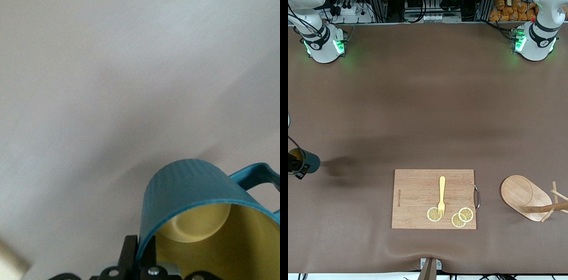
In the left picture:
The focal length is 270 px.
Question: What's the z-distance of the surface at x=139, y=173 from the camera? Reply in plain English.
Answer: About 0.349 metres from the camera.

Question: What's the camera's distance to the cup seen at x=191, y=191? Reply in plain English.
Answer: The cup seen at x=191, y=191 sits about 0.139 metres away.

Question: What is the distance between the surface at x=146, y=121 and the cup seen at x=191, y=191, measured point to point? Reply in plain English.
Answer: Approximately 0.197 metres.

